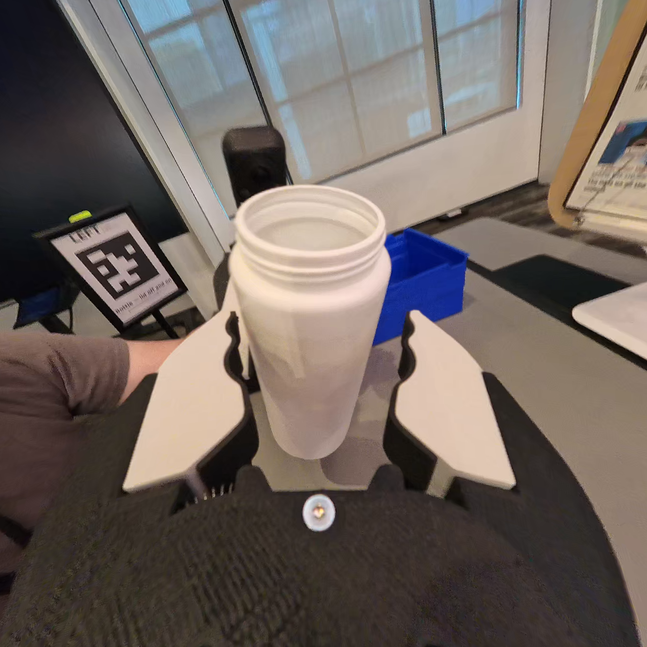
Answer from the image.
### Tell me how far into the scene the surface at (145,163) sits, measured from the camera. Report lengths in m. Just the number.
1.17

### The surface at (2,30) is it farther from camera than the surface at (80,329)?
nope

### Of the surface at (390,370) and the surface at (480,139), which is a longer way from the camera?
surface at (480,139)

